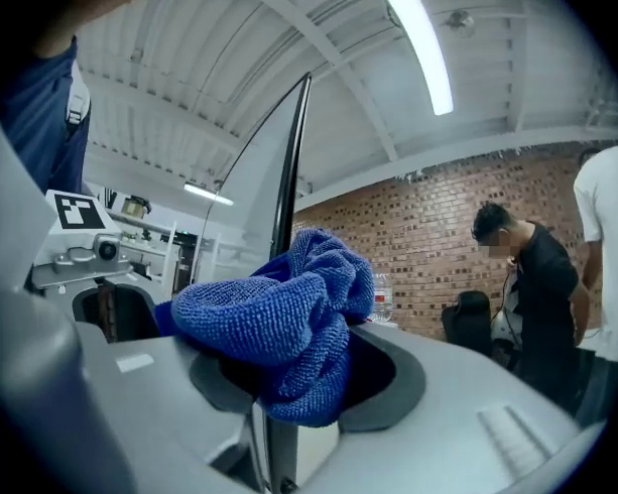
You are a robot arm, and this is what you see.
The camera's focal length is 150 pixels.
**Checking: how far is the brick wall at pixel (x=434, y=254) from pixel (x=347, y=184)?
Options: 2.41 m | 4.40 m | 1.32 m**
1.32 m

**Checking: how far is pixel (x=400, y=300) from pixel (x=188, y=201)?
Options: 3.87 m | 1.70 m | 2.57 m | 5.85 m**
3.87 m

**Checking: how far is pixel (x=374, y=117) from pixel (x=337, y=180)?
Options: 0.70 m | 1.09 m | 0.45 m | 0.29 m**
1.09 m

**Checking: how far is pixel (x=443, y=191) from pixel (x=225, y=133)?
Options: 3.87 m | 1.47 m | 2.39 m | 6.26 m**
2.39 m

